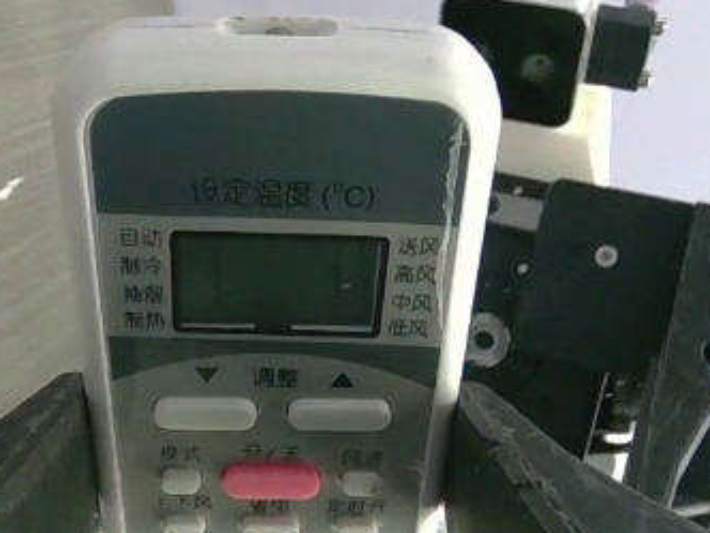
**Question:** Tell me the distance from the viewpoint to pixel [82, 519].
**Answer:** Approximately 127 mm.

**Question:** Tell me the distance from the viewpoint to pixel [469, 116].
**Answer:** Approximately 105 mm.

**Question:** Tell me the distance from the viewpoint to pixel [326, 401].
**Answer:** Approximately 122 mm.

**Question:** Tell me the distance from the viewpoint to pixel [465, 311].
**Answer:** Approximately 119 mm.

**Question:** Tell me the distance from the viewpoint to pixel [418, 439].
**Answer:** Approximately 126 mm.

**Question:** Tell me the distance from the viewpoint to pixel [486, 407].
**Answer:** Approximately 122 mm.

